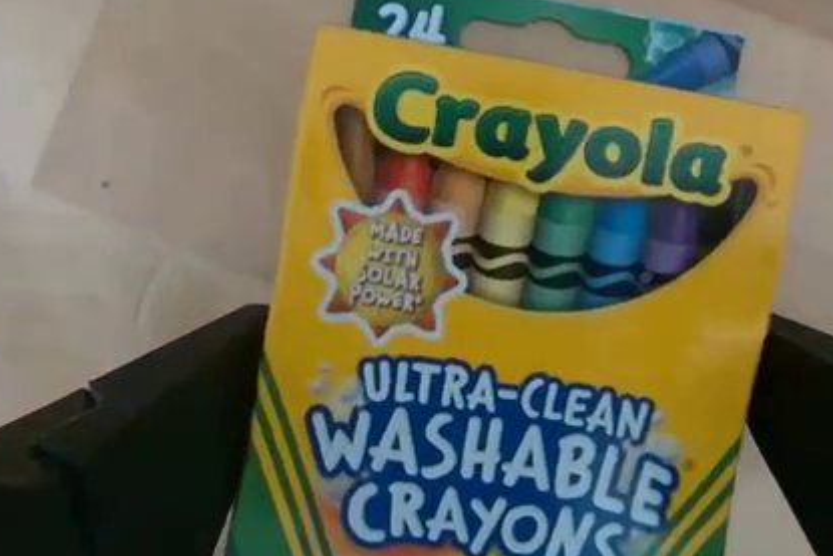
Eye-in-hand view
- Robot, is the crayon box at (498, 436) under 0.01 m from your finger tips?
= no
